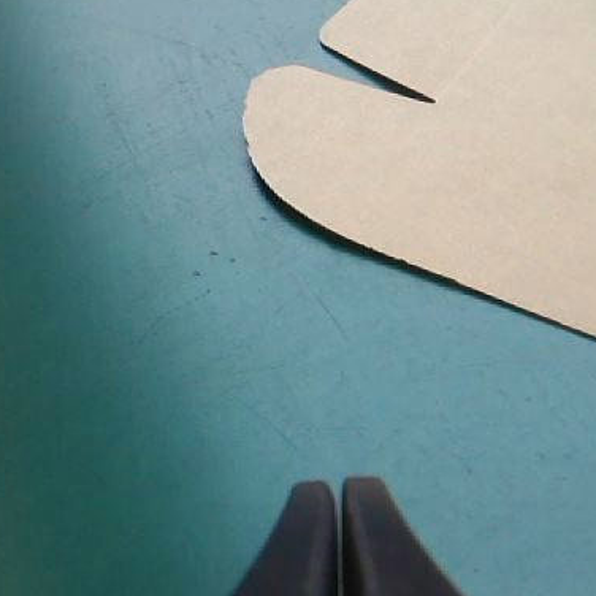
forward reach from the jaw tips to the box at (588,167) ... 0.247 m
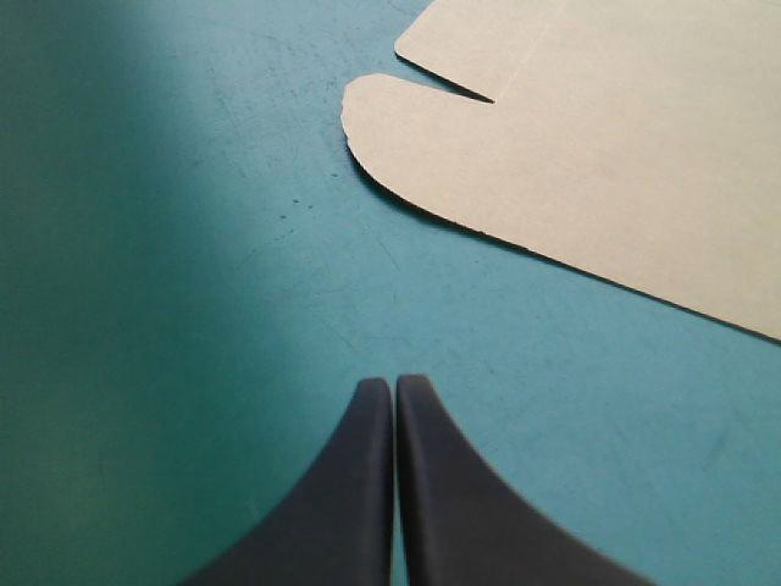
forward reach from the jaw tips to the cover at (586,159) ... 0.234 m
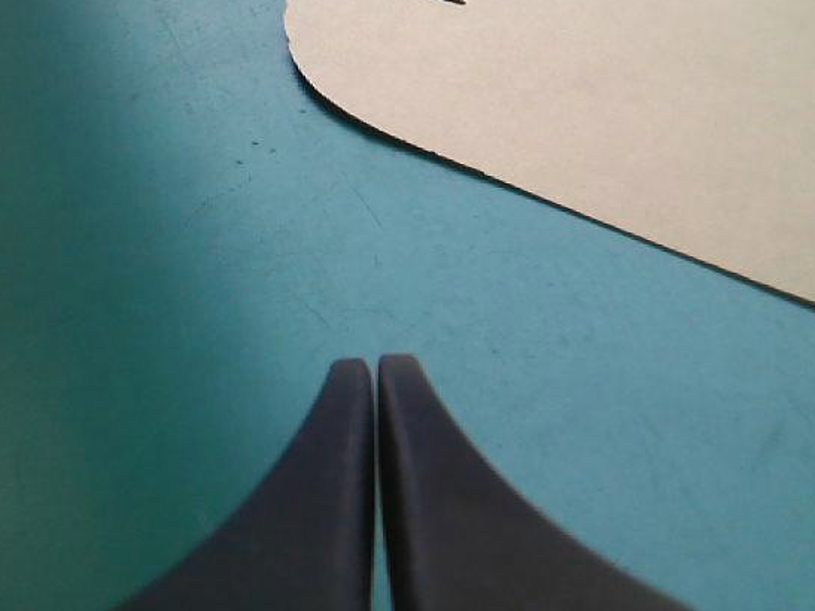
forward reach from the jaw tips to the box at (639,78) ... 0.239 m
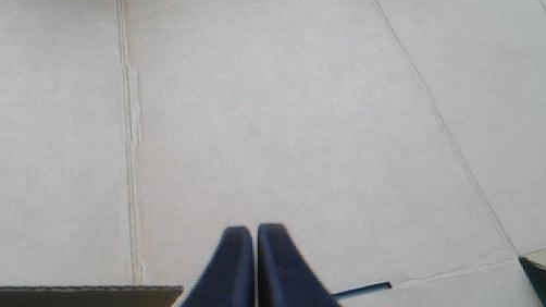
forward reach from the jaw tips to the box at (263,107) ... 0.196 m
